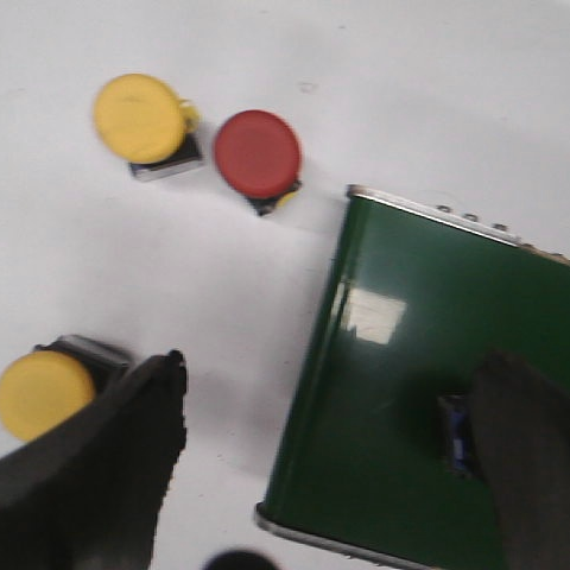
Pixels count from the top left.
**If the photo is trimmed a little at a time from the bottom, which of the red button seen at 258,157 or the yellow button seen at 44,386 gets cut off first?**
the yellow button

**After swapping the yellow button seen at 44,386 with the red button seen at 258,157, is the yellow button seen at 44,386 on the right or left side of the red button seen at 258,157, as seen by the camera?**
right

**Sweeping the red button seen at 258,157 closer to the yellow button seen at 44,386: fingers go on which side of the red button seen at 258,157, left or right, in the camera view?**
right

